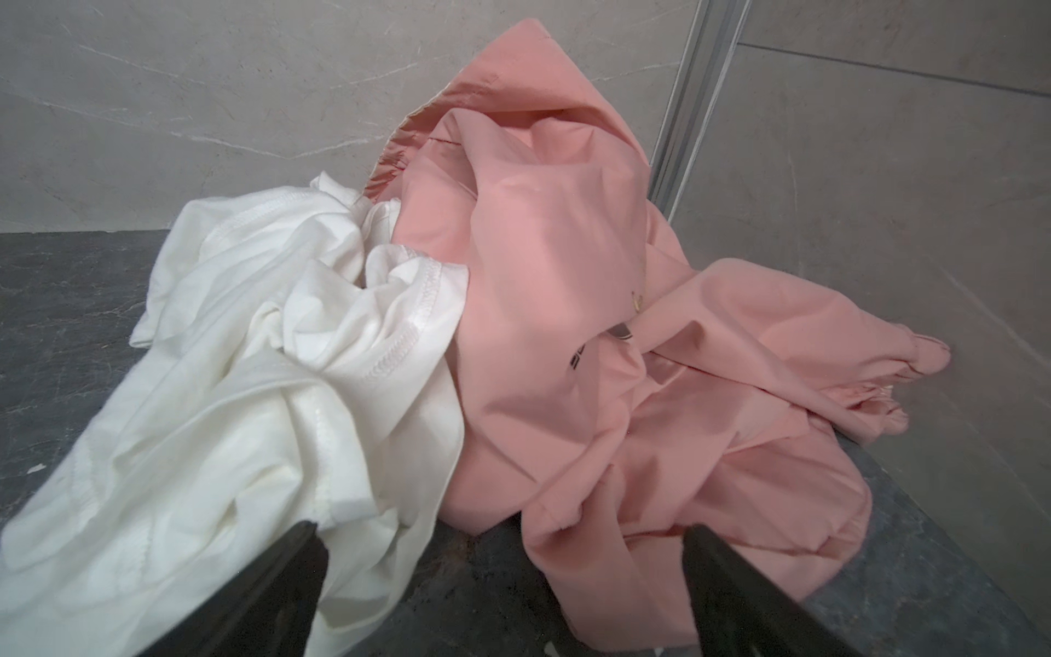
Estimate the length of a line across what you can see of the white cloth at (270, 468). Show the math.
Physical size: about 13.5 cm
Endpoints: (119, 384), (422, 553)
Size in the image = sqrt((422 - 119)^2 + (553 - 384)^2) = 347 px
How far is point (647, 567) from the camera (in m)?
0.14
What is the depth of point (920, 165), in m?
0.26
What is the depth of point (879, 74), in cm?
27.3
